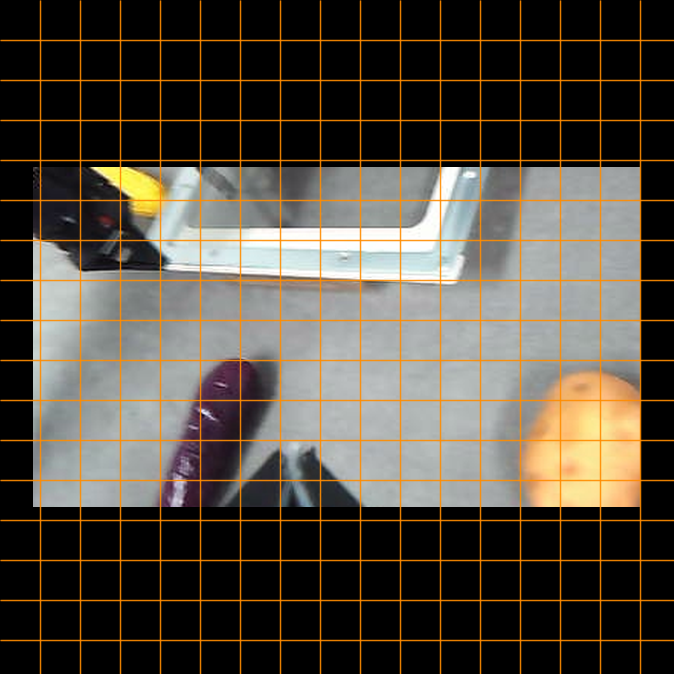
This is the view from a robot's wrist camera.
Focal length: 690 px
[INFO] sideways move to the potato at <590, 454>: right by 14.9 centimetres
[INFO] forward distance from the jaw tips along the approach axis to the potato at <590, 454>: 19.0 centimetres
